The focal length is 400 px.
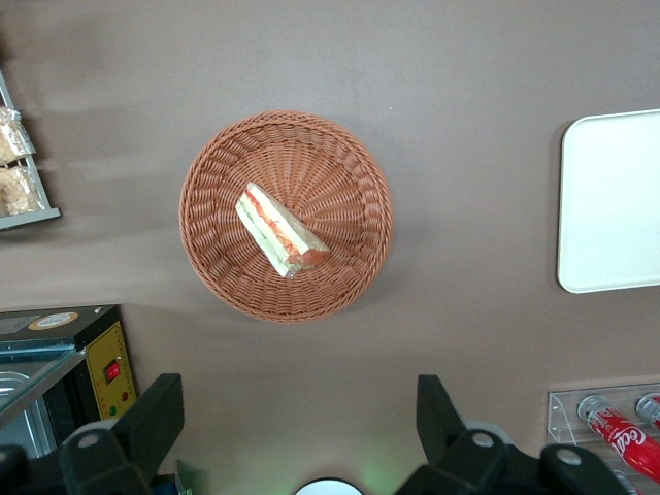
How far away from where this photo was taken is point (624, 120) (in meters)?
0.568

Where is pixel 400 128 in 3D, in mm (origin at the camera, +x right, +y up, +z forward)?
(97, 178, 570)

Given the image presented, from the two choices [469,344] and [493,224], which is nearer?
[493,224]

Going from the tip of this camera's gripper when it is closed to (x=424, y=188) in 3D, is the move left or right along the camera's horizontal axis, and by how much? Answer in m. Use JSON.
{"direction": "right", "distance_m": 0.147}

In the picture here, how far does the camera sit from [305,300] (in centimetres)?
60.0

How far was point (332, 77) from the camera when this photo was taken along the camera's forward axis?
1.812 feet

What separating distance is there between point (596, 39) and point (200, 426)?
2.777 feet

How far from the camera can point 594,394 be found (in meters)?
0.675

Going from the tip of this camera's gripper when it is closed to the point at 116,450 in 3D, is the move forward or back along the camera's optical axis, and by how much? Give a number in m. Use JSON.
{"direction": "back", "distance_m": 0.061}

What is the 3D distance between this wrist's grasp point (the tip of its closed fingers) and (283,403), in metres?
0.558

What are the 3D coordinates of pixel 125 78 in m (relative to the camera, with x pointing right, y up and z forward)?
(-0.288, 0.241, 0.551)

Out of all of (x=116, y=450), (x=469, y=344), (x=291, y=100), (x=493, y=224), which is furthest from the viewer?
(x=469, y=344)

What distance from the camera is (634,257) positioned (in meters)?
0.618

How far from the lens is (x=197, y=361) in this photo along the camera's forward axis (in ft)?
2.157

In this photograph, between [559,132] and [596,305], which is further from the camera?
[596,305]

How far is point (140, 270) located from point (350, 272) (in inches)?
12.79

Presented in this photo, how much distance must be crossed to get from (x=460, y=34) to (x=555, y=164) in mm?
231

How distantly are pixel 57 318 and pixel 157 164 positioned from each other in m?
0.267

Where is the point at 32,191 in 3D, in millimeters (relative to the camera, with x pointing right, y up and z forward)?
(-420, 86, 556)

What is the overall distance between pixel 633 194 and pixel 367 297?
1.401ft

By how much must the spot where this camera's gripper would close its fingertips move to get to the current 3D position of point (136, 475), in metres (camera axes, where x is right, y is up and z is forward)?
(-0.030, 0.004, -0.078)

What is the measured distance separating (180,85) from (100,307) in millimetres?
354

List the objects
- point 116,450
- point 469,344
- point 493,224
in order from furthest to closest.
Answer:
point 469,344
point 493,224
point 116,450

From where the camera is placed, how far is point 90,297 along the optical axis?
629 millimetres

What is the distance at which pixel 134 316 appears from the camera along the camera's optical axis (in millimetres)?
637

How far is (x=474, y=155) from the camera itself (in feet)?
1.902
